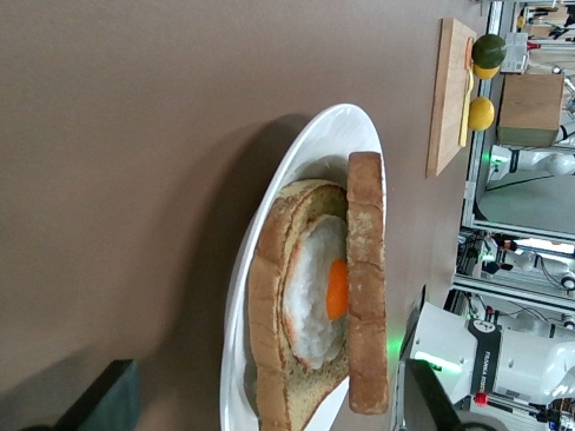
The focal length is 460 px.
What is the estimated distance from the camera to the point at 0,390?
13.1cm

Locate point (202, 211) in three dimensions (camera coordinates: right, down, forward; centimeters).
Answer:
(-3.7, -0.2, 20.1)

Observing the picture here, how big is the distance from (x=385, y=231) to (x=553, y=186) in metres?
2.315

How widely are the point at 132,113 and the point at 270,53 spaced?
0.099m

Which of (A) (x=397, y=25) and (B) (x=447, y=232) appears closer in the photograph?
(A) (x=397, y=25)

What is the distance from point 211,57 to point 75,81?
0.224 ft

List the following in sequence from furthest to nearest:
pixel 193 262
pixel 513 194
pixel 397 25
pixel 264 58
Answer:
pixel 513 194 → pixel 397 25 → pixel 264 58 → pixel 193 262

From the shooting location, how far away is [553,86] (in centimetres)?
261.1

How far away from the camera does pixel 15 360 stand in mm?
134

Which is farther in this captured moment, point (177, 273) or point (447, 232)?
point (447, 232)

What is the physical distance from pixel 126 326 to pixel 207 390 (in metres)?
0.076

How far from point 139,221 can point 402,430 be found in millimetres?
868

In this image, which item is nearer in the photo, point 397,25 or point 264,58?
point 264,58

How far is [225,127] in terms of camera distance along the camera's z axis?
0.208 metres

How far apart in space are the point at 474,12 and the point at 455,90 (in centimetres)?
31.0

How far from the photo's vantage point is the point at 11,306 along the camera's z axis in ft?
0.425

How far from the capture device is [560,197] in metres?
2.394

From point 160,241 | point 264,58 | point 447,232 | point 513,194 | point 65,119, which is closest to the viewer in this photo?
point 65,119

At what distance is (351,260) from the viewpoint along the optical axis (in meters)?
0.226

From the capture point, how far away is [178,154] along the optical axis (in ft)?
0.596

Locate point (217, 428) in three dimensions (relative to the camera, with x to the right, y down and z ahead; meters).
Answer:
(-0.037, 0.112, 0.245)

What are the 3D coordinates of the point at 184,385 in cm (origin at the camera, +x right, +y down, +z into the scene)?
(-4.7, 7.7, 21.1)

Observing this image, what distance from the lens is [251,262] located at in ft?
0.752
